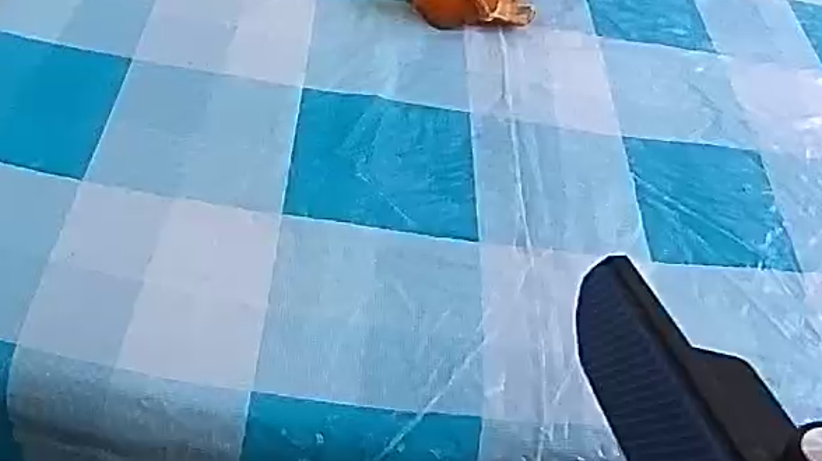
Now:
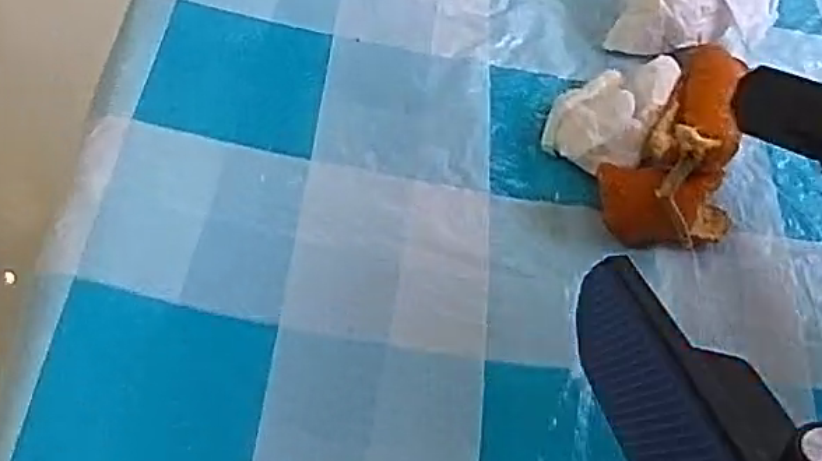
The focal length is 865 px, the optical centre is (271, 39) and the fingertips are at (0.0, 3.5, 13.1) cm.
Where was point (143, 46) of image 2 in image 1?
out of view
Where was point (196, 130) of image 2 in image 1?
out of view
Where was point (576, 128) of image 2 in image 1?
out of view
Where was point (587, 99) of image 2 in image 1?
out of view
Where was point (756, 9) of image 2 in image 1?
out of view
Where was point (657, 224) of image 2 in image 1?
[460, 4]
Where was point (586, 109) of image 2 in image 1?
out of view
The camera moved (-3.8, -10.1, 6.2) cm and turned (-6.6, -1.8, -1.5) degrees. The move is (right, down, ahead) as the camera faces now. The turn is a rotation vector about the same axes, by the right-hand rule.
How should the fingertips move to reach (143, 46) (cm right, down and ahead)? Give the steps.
Same point in image 1: out of view, so can't triangulate
Depth by eye: about 28.2 cm
Right of the camera = (x - centre x) * depth / focal length = (143 - 271) * 28.2 / 865 = -4.2 cm
Down from the camera = (y - centre y) * depth / focal length = (46 - 39) * 28.2 / 865 = 0.2 cm
Offset = (right, down, depth) - fingertips = (-4.2, 0.2, 28.2) - (0.0, 3.5, 13.1) = (-4.2, -3.3, 15.1) cm
Between the fingers? no
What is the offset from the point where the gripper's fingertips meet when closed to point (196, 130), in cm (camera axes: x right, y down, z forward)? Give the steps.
Same point in image 1: out of view, so can't triangulate
Depth by eye: about 26.0 cm
Right of the camera = (x - centre x) * depth / focal length = (196 - 271) * 26.0 / 865 = -2.3 cm
Down from the camera = (y - centre y) * depth / focal length = (130 - 39) * 26.0 / 865 = 2.7 cm
Offset = (right, down, depth) - fingertips = (-2.3, 2.7, 26.0) - (0.0, 3.5, 13.1) = (-2.3, -0.8, 12.9) cm
Between the fingers? no
